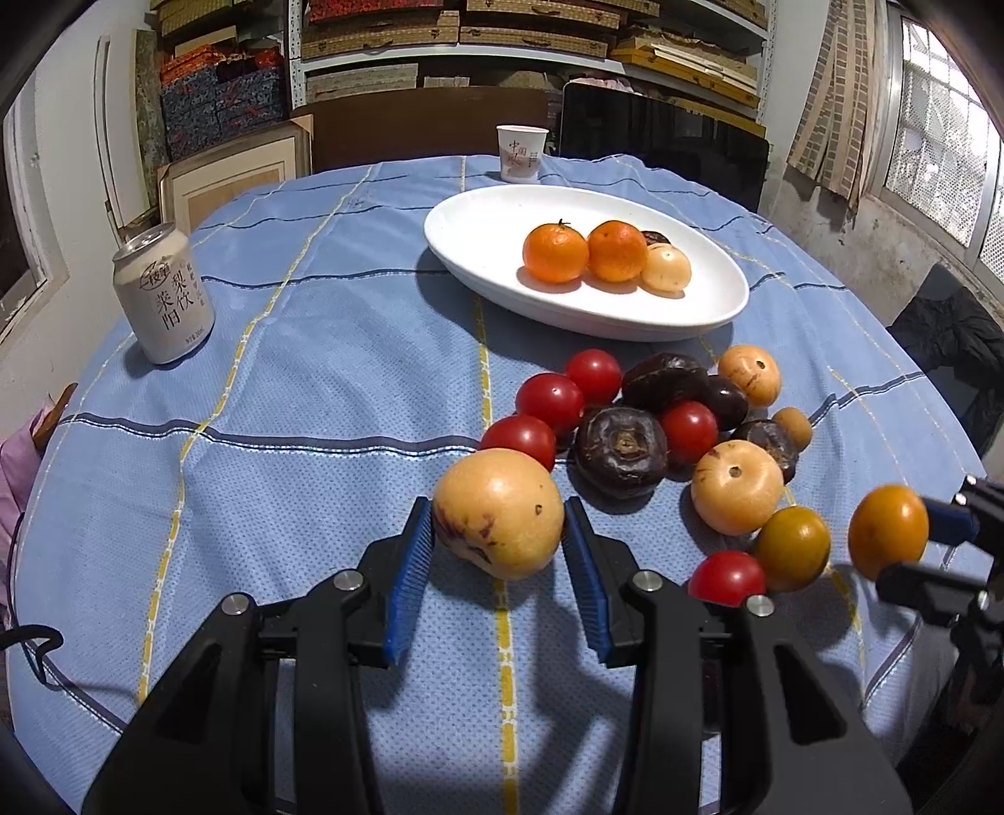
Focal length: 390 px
> In a depth map where nearer surfaces are rendered brighter, which of the paper cup or the red tomato at (520, 439) would appear brighter?
A: the red tomato
B: the paper cup
A
> Would the big yellow fruit at (498, 511) lead if the big yellow fruit at (498, 511) and the paper cup got reeled in toward the camera together?
A: no
B: yes
B
